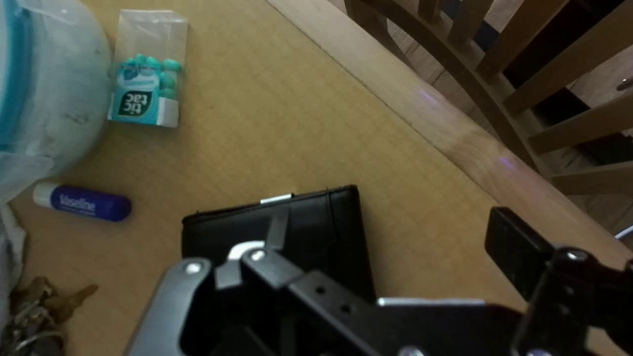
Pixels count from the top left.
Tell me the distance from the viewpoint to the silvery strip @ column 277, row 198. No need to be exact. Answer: It's roughly 22 centimeters from the lens.
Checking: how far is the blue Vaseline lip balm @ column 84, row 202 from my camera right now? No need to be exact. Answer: That's 24 centimeters.
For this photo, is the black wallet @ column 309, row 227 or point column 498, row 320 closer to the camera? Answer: Point column 498, row 320 is closest.
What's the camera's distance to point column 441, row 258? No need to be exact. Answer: Estimated at 20 centimeters.
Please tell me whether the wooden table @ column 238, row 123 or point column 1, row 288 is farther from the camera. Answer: Point column 1, row 288 is more distant.
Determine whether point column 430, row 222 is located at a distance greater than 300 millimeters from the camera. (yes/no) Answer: No.
